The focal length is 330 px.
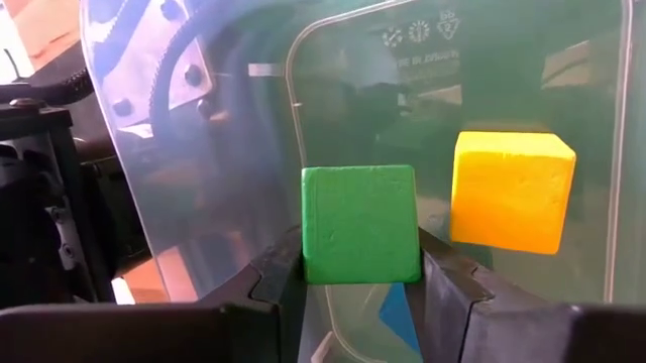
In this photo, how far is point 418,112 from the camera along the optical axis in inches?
5.11

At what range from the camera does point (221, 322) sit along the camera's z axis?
0.037m

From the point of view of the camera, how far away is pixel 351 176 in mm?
83

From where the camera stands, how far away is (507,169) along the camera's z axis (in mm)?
87

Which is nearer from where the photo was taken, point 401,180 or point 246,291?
point 246,291

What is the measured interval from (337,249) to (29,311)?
5.7cm

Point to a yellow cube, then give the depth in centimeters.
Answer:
[512, 190], 8.8 centimeters

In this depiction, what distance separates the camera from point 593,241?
0.119m

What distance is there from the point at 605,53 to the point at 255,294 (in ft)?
0.406

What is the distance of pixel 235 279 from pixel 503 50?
0.112 metres

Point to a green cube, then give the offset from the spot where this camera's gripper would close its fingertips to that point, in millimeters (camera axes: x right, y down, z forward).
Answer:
[360,224], offset (-1, -9, -29)

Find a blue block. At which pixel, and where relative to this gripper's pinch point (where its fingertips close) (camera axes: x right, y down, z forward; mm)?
(401, 315), offset (15, 24, -3)

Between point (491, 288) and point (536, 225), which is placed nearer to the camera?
point (491, 288)

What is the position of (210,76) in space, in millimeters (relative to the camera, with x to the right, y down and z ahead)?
(-55, -52, 155)

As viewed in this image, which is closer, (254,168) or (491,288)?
(491,288)

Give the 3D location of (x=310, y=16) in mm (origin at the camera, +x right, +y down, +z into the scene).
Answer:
(-6, -70, 136)

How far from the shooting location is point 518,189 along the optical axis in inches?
3.44

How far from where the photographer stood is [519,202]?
0.289 ft

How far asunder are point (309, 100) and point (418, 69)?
0.162 feet

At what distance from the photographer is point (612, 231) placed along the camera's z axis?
11.5 centimetres
